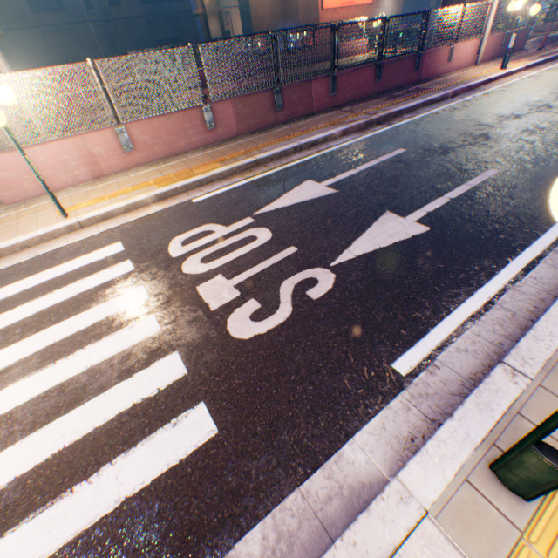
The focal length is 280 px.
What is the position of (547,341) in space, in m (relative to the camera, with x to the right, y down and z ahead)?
(2.38, 0.55, 2.48)

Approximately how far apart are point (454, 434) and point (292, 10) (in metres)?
38.7

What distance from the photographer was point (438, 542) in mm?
1617

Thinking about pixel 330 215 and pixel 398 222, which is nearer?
pixel 398 222

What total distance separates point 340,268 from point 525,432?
2415 mm

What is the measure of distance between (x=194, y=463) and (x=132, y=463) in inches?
21.2

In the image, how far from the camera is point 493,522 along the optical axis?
1.66 m

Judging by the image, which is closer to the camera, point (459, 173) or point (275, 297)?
point (275, 297)

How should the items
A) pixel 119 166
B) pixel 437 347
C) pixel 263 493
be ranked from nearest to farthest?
pixel 263 493, pixel 437 347, pixel 119 166

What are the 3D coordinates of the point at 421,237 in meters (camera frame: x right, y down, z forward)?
(2.13, -0.62, 4.16)

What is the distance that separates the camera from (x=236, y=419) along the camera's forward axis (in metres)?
2.47

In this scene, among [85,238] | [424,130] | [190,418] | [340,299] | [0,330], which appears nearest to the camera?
[190,418]

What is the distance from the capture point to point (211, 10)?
105 feet

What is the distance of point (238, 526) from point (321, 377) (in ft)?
4.19

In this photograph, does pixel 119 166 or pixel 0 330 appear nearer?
pixel 0 330

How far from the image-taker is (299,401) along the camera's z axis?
253 cm

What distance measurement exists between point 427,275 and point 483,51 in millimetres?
16591

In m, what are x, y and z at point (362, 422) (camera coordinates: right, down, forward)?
(0.70, 1.20, 2.34)

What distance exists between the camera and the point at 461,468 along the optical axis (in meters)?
1.87

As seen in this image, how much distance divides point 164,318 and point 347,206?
3.64 meters

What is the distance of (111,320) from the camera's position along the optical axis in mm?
3582

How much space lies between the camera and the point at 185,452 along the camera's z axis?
2324 mm

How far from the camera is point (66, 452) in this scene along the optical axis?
2424 millimetres
